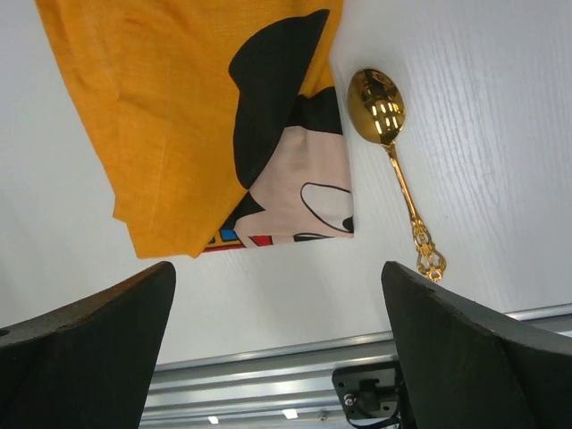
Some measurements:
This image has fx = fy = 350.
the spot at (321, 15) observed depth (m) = 0.268
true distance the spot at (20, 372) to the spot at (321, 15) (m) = 0.287
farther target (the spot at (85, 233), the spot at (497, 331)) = spot at (85, 233)
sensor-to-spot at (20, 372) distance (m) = 0.061
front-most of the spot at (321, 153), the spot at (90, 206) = spot at (321, 153)
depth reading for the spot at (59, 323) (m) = 0.079
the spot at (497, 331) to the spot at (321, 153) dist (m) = 0.248
